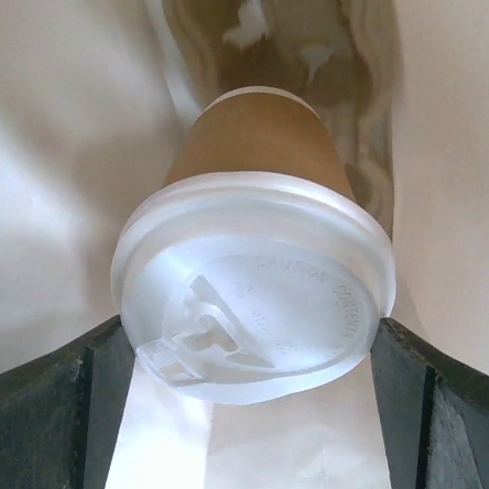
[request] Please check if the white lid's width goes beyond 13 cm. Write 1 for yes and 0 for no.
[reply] 0
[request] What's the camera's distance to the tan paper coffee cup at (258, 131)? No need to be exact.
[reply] Approx. 16 cm.
